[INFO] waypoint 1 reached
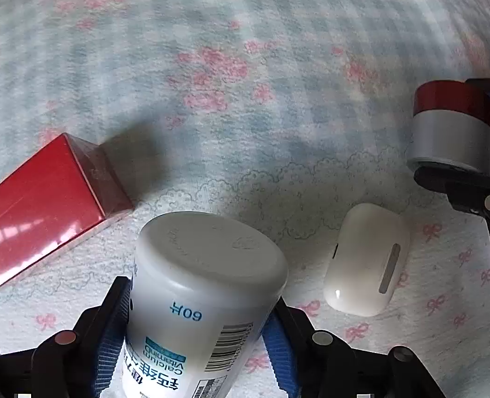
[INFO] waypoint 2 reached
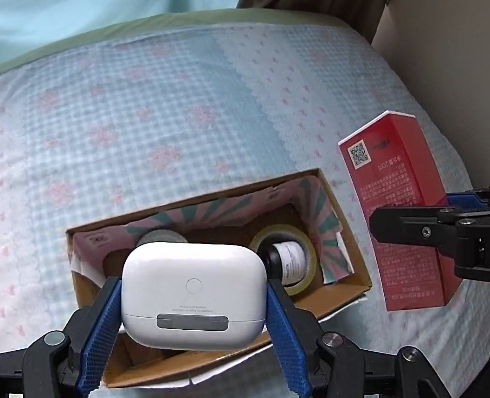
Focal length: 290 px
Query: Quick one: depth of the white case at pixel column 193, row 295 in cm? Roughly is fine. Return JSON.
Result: {"estimate_cm": 10}
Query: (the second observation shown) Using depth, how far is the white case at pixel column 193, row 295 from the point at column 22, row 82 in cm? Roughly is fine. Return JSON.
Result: {"estimate_cm": 60}
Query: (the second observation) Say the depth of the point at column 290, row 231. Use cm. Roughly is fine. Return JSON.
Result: {"estimate_cm": 37}
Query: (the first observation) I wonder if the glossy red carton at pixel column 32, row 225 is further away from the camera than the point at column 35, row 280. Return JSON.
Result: {"estimate": false}
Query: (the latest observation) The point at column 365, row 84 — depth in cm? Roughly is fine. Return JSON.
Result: {"estimate_cm": 61}
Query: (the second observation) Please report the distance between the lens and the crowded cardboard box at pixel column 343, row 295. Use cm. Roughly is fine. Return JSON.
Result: {"estimate_cm": 31}
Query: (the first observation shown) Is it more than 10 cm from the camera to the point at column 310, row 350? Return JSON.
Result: {"estimate": false}
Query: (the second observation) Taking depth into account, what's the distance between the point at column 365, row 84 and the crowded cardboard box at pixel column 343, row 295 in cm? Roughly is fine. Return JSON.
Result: {"estimate_cm": 51}
